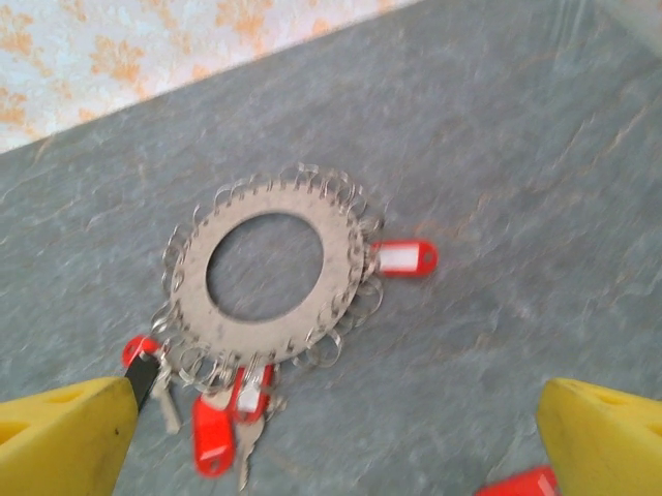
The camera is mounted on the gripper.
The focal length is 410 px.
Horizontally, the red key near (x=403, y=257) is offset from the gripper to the right.
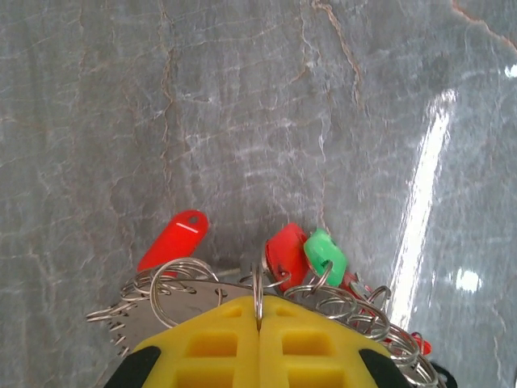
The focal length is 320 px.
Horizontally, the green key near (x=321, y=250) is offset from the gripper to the right.
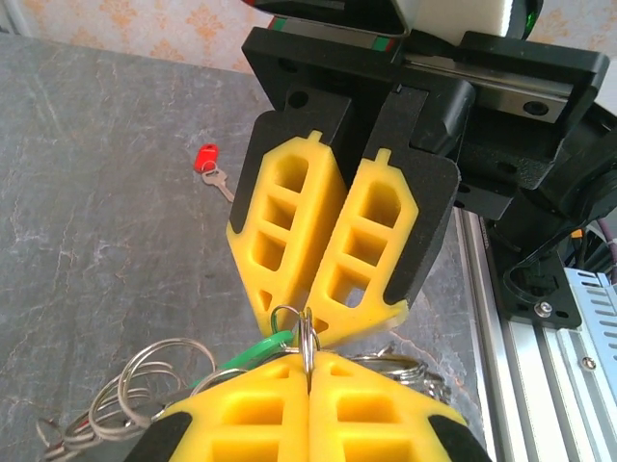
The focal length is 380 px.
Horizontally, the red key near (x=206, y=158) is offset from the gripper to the left.
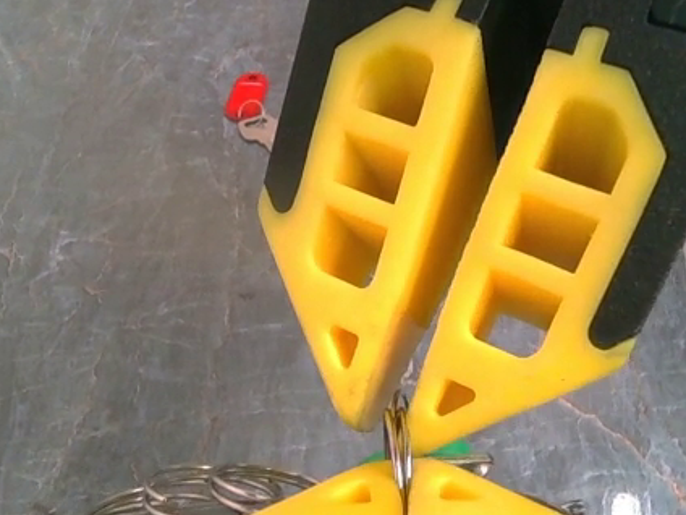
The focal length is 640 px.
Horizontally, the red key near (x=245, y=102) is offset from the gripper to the left.
